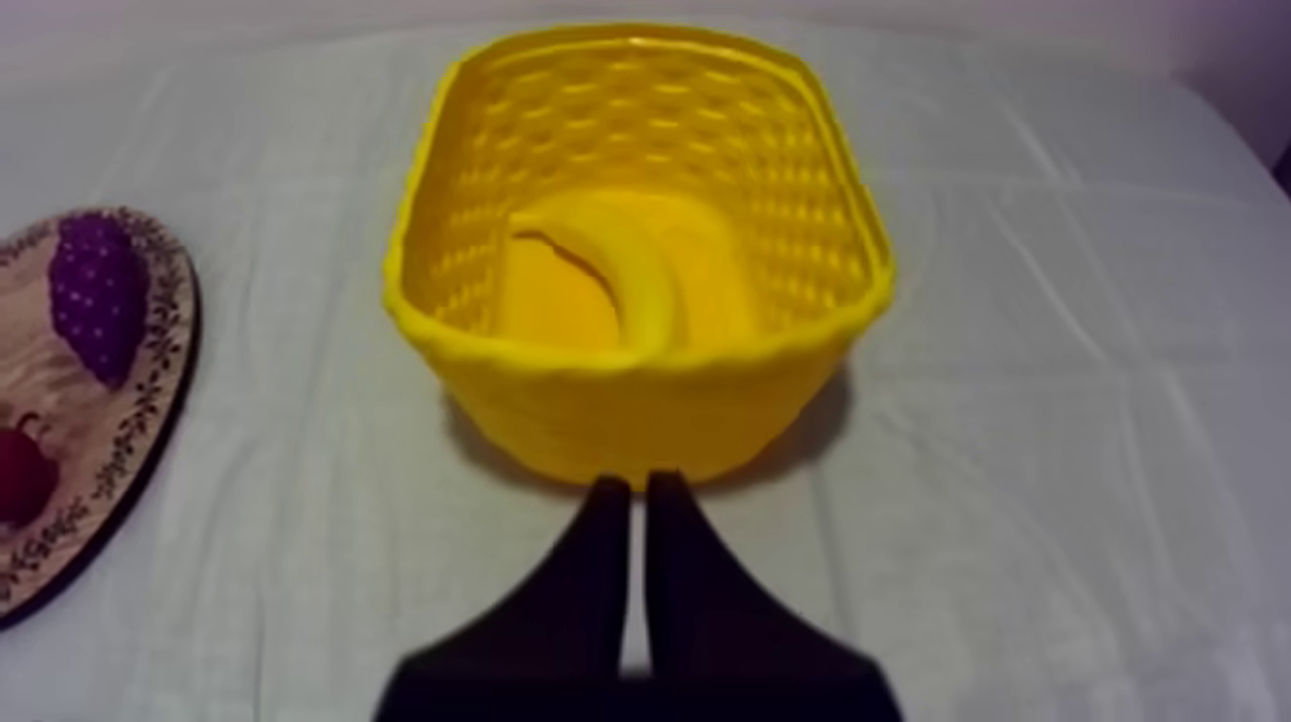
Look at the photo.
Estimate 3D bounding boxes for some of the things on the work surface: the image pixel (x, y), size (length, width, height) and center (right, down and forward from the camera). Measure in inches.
yellow basket: [629, 252], [8.6, 7.0, 4.2], [-0.1, -2.1, 12.9] in

